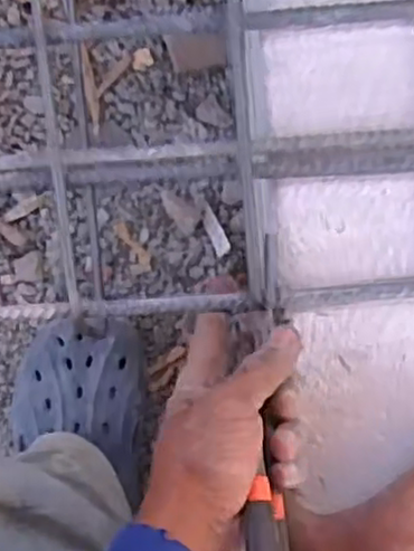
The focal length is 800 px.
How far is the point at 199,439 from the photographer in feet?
1.256

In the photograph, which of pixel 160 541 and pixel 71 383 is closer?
pixel 160 541

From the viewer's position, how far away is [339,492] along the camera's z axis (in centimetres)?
45.8

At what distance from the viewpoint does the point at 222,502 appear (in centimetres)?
37.7

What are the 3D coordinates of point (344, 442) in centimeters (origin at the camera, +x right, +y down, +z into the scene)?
(7.9, 9.7, 46.2)

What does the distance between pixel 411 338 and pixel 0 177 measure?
39.1cm

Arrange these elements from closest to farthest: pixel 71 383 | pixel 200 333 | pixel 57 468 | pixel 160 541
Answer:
pixel 160 541
pixel 200 333
pixel 57 468
pixel 71 383

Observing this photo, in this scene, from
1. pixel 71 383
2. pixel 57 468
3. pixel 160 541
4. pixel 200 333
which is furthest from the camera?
pixel 71 383

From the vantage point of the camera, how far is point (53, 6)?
0.696m

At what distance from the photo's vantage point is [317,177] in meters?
0.471

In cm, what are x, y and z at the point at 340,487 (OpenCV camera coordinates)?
(7.7, 12.3, 45.8)

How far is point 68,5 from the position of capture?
69.6 cm

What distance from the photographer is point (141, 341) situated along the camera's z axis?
0.677 m

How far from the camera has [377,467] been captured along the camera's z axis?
18.15 inches

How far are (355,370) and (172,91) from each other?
331mm

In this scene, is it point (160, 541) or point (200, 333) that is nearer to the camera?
point (160, 541)

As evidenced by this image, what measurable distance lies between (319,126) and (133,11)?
0.292 meters

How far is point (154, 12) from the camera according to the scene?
693 millimetres

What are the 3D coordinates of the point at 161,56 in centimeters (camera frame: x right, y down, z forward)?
(-3.9, -18.8, 69.0)

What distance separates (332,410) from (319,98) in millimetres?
183

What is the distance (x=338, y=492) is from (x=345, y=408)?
1.90 inches

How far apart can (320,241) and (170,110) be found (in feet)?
0.885
